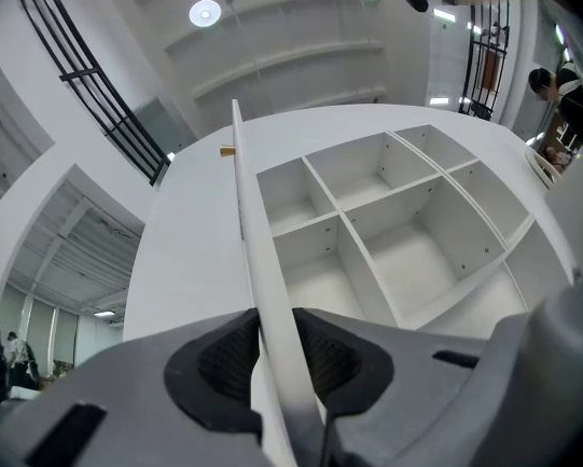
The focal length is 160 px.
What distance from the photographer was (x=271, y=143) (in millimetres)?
1218

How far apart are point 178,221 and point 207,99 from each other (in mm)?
4353

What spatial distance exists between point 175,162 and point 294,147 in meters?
1.62

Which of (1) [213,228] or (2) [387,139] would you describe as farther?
(1) [213,228]

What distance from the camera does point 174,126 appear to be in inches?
96.68

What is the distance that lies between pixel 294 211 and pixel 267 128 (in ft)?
3.77

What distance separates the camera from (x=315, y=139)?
3.632 feet

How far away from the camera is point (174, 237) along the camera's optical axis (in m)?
0.89

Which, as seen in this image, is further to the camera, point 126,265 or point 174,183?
point 126,265

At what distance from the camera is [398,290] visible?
514 mm

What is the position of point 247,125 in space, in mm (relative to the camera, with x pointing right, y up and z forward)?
(-489, 1252, 1622)

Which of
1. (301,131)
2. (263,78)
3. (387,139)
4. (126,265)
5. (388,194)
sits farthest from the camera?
(263,78)

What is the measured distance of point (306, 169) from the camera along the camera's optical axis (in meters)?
0.61

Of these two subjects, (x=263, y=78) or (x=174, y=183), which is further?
(x=263, y=78)

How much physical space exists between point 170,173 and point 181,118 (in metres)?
1.97

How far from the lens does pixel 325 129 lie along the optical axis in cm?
116.0

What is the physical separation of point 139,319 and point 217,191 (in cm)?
95.1

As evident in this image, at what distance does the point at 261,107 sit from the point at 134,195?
4.30 m

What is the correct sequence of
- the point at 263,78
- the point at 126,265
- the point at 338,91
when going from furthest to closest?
the point at 338,91, the point at 263,78, the point at 126,265

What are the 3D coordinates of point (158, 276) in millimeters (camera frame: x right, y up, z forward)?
(-765, -259, 756)

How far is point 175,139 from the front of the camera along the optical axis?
2.70m

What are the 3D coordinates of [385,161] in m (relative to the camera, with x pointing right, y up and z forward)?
(0.456, 0.342, 0.697)

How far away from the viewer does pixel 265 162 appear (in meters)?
1.08
